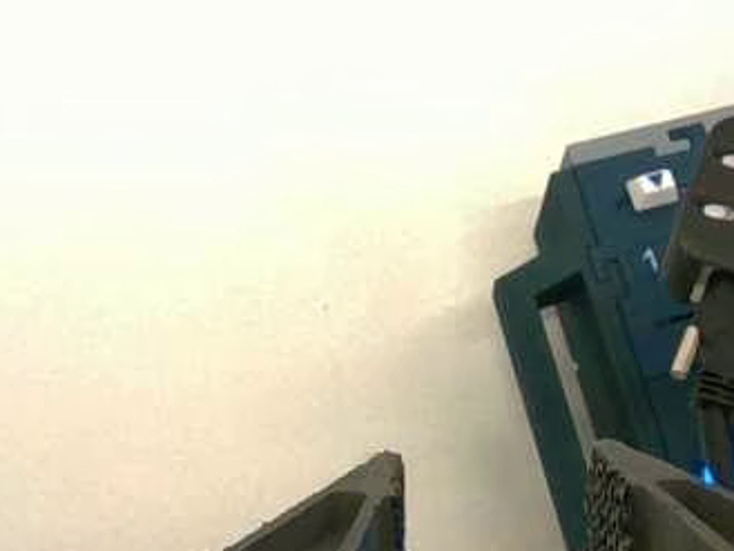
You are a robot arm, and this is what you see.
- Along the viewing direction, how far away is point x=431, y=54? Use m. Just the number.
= 0.54
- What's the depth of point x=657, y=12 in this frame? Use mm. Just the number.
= 538
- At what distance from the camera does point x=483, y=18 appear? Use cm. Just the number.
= 54
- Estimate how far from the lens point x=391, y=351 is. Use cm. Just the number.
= 49
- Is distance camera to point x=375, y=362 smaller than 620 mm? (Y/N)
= Y.
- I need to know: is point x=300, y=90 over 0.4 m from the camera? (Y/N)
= Y.
